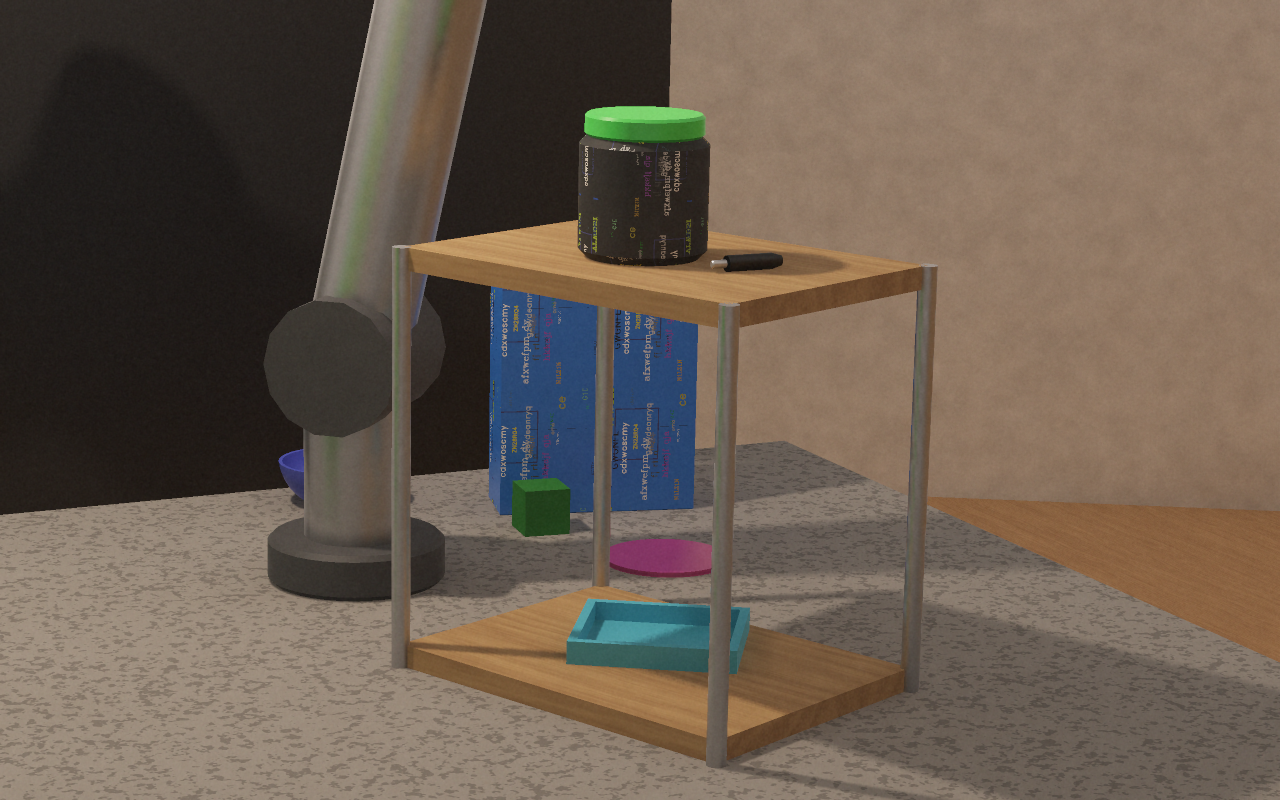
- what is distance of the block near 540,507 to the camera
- Depth: 2.26 m.
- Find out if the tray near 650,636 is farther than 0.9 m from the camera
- yep
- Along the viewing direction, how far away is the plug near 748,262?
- 1.79 m, roughly.
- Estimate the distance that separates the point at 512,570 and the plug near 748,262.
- The distance is about 0.46 m.
